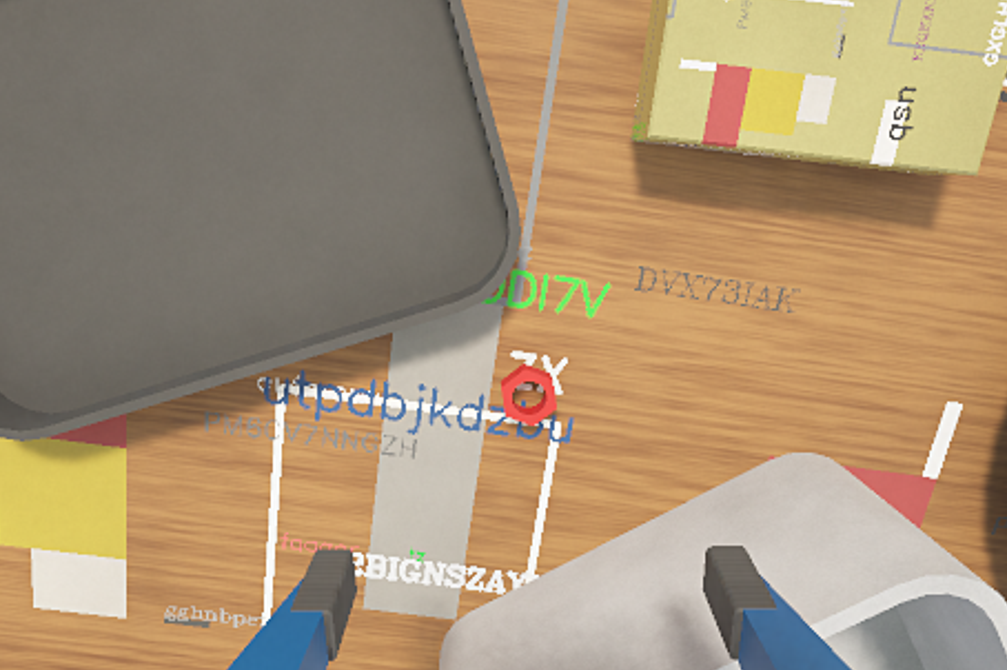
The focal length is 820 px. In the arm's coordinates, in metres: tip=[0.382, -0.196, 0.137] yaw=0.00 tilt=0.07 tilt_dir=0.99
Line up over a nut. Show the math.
Nut: at (533, 411)
Spot straight below the gripper: (506, 411)
Error right in the picture ~ 0.009 m
Error up in the picture ~ -0.001 m
Picture right, in the arm's axes = (cos(yaw), sin(yaw)) = (cos(0.00), sin(0.00)) = (1.000, 0.000)
Picture up, in the arm's axes = (-sin(yaw), cos(yaw)) = (0.000, 1.000)
Move = error right * picture right + error up * picture up = 0.009 * (1.000, 0.000) + (-0.001) * (0.000, 1.000) = (0.009, -0.001) m
New position = tip + move = (0.382, -0.196) + (0.009, -0.001) = (0.391, -0.197) m
Distance to move = sqrt(0.009**2 + (-0.001)**2) = 0.009 m
Already lined up (within 0.02 m)? 0.009 < 0.02, so yes
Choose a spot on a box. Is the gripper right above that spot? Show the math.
Box: at (835, 36)
Spot straight below the gripper: (506, 411)
Error right in the picture ~ 0.083 m
Error up in the picture ~ 0.101 m
Picture right, in the arm's axes = (cos(yaw), sin(yaw)) = (cos(0.00), sin(0.00)) = (1.000, 0.000)
Picture up, in the arm's axes = (-sin(yaw), cos(yaw)) = (0.000, 1.000)
Move = error right * picture right + error up * picture up = 0.083 * (1.000, 0.000) + 0.101 * (0.000, 1.000) = (0.083, 0.101) m
New position = tip + move = (0.382, -0.196) + (0.083, 0.101) = (0.465, -0.095) m
Distance to move = sqrt(0.083**2 + 0.101**2) = 0.131 m
Lined up (within 0.02 m)? 0.131 >= 0.02, so no
